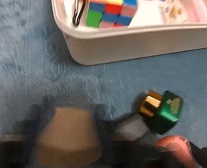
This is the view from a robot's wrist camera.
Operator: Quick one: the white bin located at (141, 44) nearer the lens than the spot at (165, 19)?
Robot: yes
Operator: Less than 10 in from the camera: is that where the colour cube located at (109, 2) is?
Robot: yes
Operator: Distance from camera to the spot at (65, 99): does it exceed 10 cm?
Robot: yes
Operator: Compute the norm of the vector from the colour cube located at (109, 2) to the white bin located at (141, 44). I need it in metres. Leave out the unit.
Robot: 0.05
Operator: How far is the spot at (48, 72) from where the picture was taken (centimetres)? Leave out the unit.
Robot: 17
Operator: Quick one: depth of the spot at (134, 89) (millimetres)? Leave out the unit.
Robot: 181
